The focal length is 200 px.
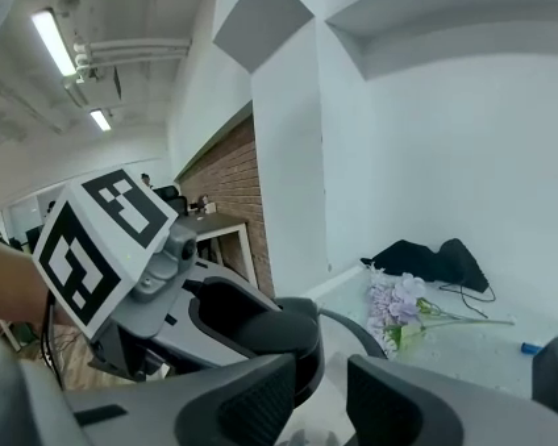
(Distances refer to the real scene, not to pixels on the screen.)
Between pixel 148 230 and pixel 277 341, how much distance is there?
117 millimetres

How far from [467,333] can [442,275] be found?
17.3 centimetres

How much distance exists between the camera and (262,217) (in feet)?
4.475

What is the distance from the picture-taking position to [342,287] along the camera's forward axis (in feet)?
1.418

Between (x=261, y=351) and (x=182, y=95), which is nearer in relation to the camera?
(x=261, y=351)

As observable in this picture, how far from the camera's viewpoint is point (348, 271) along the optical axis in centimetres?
50.5

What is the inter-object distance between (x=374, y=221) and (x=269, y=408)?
628 millimetres

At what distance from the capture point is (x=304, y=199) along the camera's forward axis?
0.610 m

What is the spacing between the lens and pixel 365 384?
2.64 inches

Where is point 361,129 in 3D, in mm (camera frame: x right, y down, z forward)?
(234, -290, 553)

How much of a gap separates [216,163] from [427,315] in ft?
6.849

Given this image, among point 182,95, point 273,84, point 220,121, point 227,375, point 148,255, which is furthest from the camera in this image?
point 182,95

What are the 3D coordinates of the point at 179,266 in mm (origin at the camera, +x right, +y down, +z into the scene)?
(-77, 31, 149)

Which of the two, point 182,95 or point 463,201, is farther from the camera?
point 182,95

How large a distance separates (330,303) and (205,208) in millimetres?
2220

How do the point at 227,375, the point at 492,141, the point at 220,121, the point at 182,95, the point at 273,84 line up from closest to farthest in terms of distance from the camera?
the point at 227,375, the point at 492,141, the point at 273,84, the point at 220,121, the point at 182,95

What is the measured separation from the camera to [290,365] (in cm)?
9.1

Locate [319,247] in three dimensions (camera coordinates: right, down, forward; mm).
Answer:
(120, 75, 595)

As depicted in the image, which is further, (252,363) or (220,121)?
(220,121)

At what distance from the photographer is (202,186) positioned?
2.696 meters

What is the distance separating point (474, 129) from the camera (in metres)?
0.312

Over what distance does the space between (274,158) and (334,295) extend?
515 mm

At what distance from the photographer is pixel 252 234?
5.177 ft
